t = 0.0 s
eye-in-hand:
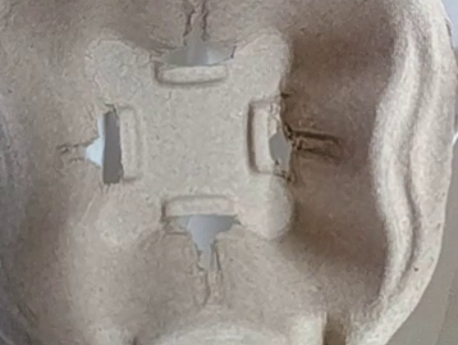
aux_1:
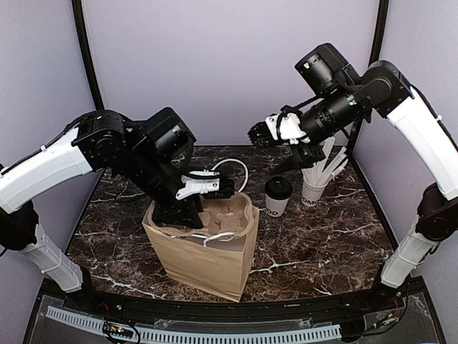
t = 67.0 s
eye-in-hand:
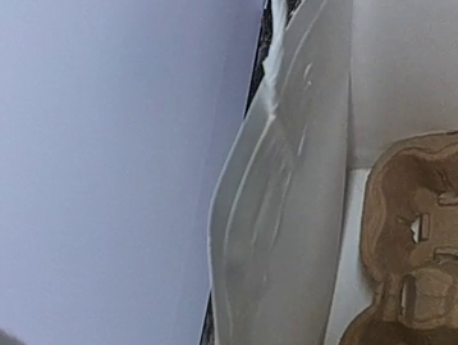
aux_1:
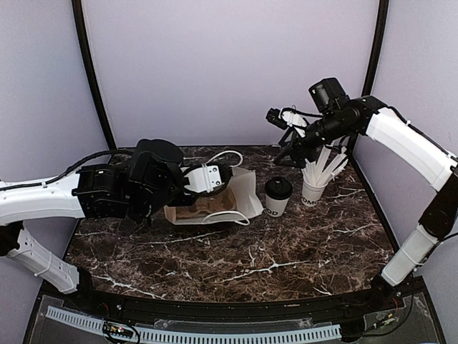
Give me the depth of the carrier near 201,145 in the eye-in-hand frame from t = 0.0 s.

About 118 mm.

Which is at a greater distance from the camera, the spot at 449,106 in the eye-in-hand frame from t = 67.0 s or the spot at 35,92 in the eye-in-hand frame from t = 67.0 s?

The spot at 35,92 in the eye-in-hand frame from t = 67.0 s.

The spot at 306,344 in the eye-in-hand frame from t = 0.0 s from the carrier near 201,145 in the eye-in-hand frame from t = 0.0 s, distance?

About 58 mm.

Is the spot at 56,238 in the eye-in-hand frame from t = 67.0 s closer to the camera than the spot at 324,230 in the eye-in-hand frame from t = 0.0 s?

No.

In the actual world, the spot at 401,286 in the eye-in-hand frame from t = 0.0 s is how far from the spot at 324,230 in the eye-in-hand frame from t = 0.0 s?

About 26 mm.

